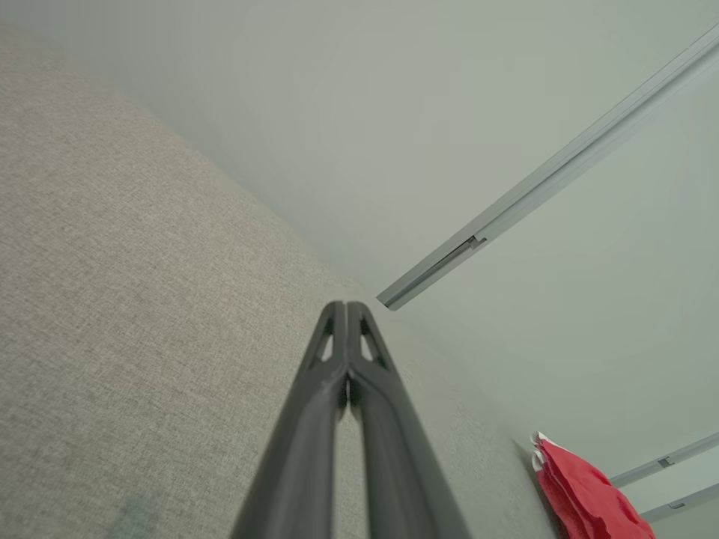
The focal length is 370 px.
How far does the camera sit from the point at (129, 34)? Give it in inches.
Somewhere near 23.0 in.

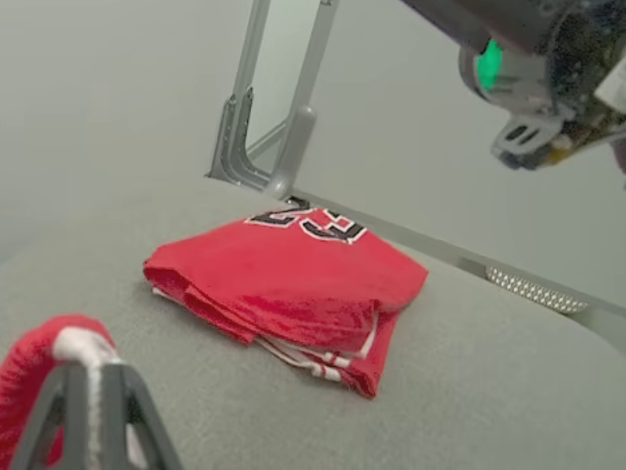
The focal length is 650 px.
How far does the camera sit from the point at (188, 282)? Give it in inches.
Somewhere near 19.1 in.

